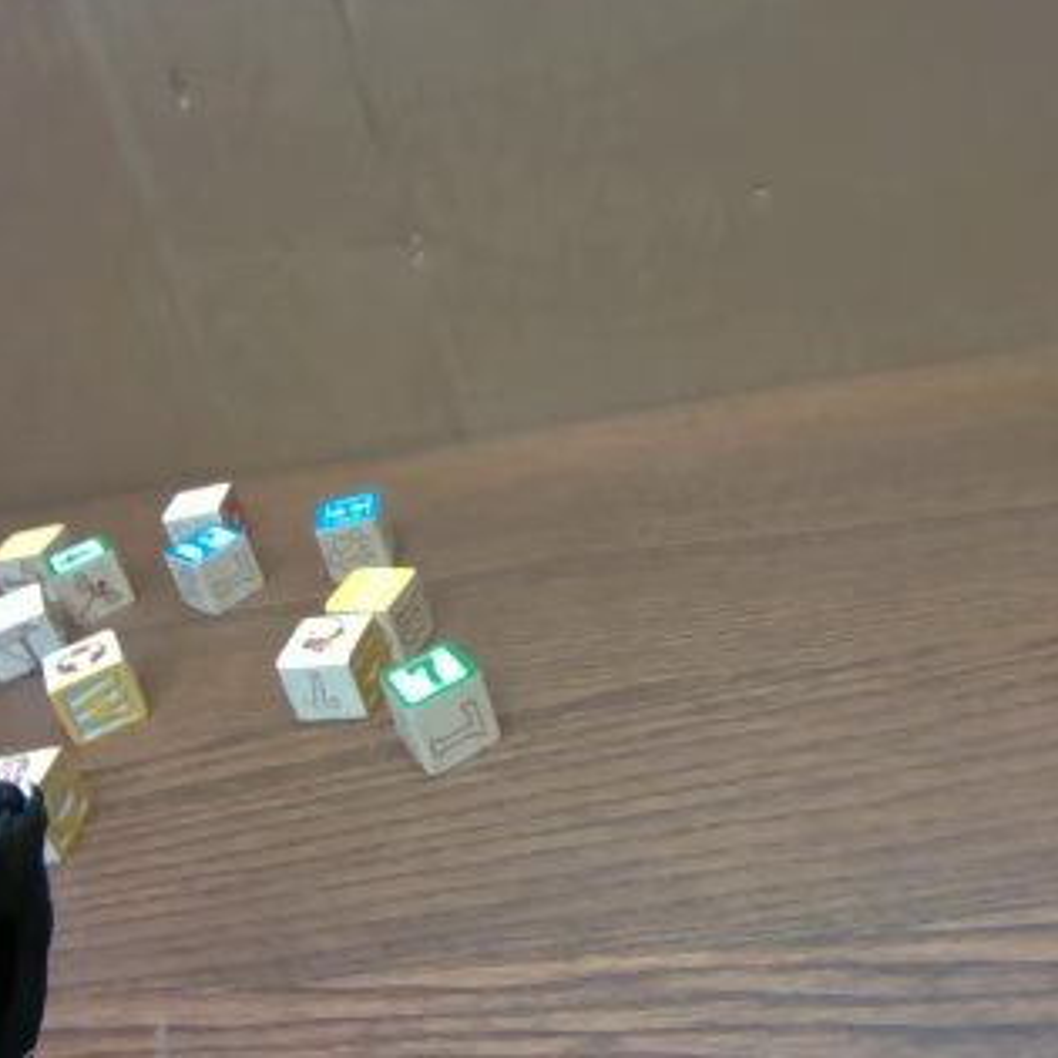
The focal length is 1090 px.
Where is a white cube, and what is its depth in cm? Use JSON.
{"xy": [15, 626], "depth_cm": 49.5}
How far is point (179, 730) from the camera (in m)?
0.44
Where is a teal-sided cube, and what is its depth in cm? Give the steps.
Location: (431, 686)
Edge pixels: (417, 660), (465, 757)
Apparent size = √((465 - 417)² + (757 - 660)²) = 108 px
Actual size ≈ 3.8 cm
Distance from the camera = focal length × actual size / apparent size = 1090 × 3.8 / 108 = 38.4 cm
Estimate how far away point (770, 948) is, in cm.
29.7
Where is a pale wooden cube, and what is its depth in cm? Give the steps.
Location: (337, 656)
Edge pixels: (334, 616), (334, 720)
Apparent size = 720 - 616 = 104 px
Actual size ≈ 4.0 cm
Distance from the camera = focal length × actual size / apparent size = 1090 × 4.0 / 104 = 41.9 cm
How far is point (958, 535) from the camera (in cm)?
45.7
